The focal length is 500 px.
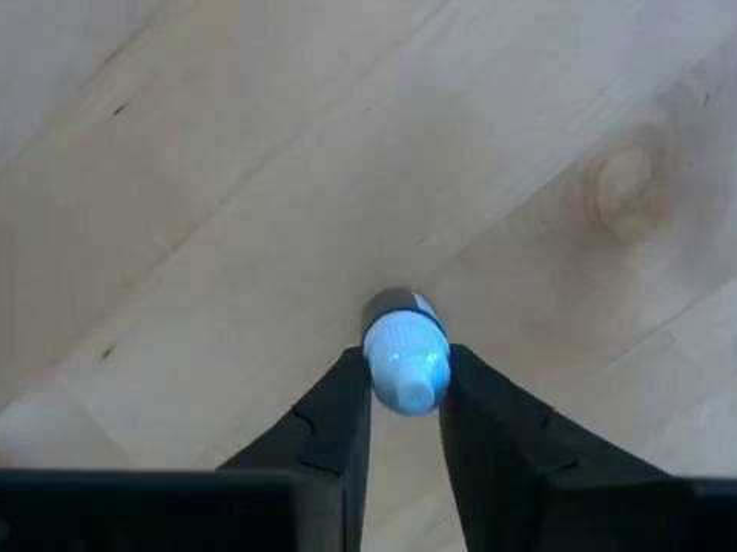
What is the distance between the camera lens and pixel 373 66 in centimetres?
12.0

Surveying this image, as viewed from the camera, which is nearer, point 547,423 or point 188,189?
point 547,423

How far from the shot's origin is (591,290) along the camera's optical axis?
0.413 ft

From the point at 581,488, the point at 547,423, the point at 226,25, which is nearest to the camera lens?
the point at 581,488

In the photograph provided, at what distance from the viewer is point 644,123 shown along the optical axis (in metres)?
0.119

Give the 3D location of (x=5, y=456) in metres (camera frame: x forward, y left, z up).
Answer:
(0.141, 0.108, -0.054)

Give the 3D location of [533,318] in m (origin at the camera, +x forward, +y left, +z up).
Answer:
(0.128, -0.042, -0.011)

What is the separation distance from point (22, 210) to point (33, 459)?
0.073 meters

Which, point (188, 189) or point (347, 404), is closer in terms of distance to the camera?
point (347, 404)

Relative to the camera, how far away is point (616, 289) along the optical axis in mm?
125

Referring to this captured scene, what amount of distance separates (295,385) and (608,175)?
95 mm

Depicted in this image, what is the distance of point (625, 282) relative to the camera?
0.124 meters

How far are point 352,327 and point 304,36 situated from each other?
0.073 metres

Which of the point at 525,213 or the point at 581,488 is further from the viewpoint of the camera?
the point at 525,213

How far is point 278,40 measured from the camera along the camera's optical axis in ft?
0.393

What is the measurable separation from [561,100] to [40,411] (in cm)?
16.3

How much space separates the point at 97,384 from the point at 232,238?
5.8cm

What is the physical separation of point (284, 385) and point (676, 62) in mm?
123

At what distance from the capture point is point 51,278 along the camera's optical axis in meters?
0.132

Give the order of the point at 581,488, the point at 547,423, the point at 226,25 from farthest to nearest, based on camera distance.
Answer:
the point at 226,25 > the point at 547,423 > the point at 581,488

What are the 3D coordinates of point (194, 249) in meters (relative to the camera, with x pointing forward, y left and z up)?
(0.129, 0.046, 0.007)

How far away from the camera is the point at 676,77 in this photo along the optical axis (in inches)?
4.60

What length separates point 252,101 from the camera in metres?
0.123
